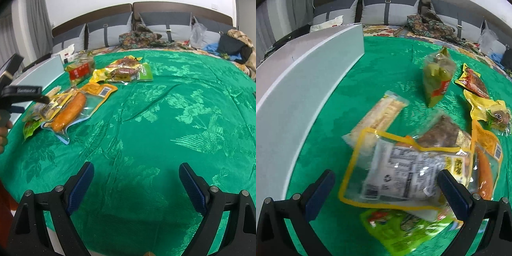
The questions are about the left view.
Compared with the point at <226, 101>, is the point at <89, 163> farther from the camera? No.
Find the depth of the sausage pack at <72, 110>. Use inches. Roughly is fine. 8
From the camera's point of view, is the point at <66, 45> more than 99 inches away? No.
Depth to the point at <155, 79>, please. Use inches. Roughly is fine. 11
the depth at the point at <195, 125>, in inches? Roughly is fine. 7
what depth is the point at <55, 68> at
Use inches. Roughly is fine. 17
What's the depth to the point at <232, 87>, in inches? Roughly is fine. 9
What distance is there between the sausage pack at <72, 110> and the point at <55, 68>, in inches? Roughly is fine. 15
